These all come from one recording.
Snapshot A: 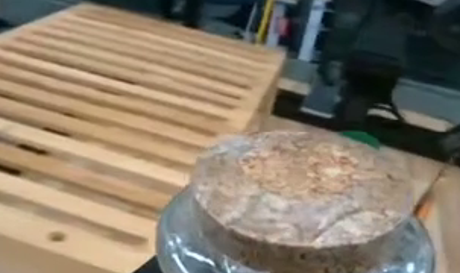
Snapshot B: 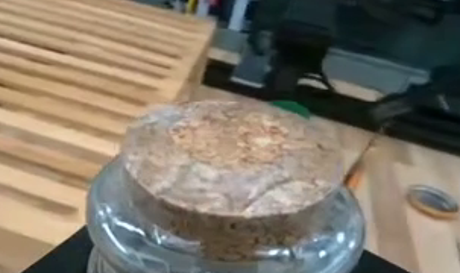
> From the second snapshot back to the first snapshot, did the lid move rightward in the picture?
yes
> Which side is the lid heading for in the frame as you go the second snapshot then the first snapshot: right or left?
right
